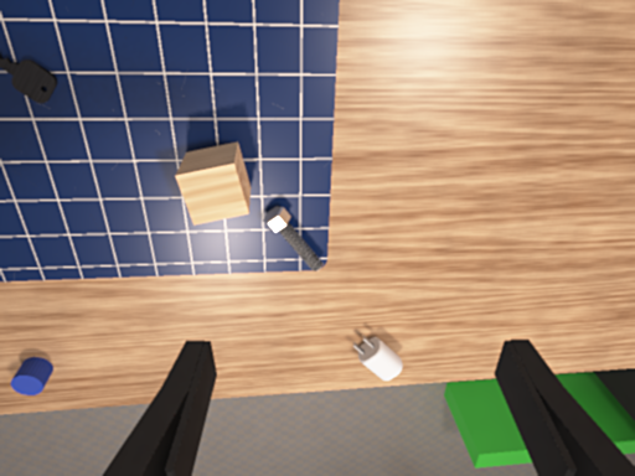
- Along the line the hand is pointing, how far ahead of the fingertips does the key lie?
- 21.8 cm
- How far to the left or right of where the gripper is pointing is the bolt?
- 4.1 cm left
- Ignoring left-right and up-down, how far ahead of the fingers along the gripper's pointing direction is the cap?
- 18.7 cm
